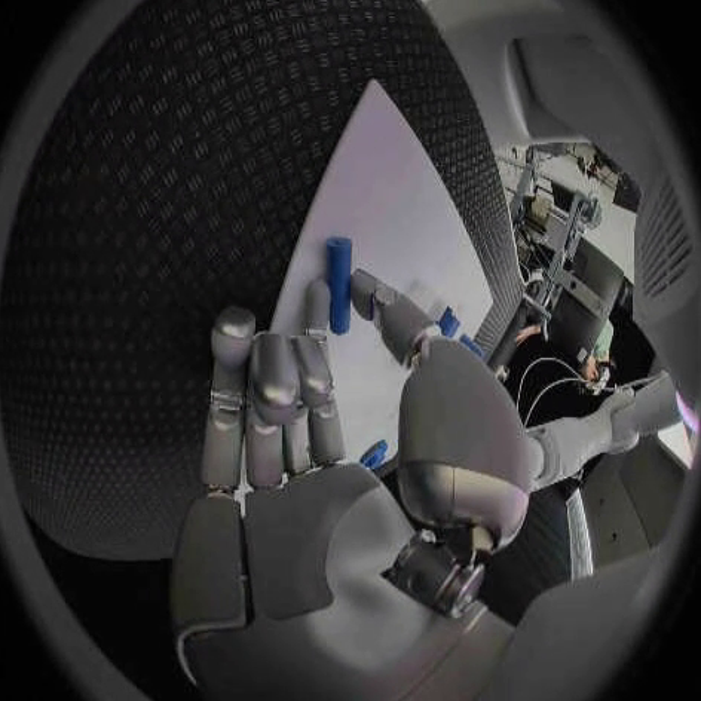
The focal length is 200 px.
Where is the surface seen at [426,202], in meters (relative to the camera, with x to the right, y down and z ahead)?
(0.060, -0.092, 0.131)

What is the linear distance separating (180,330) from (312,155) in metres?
0.106

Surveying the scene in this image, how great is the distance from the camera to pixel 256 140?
0.066m

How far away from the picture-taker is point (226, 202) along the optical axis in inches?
2.89

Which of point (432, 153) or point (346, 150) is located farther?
point (432, 153)

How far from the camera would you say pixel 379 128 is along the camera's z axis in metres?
0.086

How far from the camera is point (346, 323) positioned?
0.133m

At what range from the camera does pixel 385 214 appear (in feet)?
0.389

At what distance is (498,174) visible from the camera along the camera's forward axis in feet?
0.530

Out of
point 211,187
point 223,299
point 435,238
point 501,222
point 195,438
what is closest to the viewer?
point 211,187

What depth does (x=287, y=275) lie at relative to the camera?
0.349ft

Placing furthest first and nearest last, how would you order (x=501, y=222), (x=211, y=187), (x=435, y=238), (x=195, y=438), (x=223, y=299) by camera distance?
(x=501, y=222) > (x=435, y=238) > (x=195, y=438) > (x=223, y=299) > (x=211, y=187)

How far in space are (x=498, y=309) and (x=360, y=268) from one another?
0.436 metres

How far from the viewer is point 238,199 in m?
0.076

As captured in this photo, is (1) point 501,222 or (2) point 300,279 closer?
(2) point 300,279

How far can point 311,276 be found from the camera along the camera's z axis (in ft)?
0.374

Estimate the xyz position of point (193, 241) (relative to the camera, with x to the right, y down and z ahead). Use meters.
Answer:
(-0.077, -0.043, 0.073)

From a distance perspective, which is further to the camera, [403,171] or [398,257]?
[398,257]

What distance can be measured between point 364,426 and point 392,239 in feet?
0.653

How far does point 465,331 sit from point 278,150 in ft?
1.081

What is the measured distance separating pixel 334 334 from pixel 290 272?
0.055 meters

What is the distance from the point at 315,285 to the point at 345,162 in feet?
0.195

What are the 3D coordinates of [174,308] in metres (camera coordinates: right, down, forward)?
(-0.095, -0.018, 0.080)
